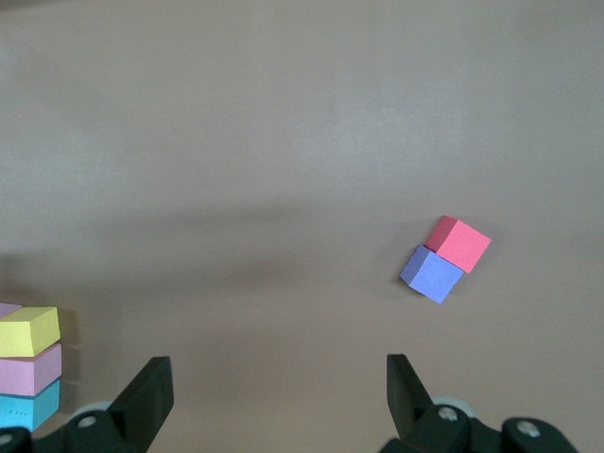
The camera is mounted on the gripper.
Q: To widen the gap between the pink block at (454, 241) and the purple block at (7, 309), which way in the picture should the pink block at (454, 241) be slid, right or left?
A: right
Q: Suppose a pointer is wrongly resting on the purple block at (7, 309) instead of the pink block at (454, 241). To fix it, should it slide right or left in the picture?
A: right
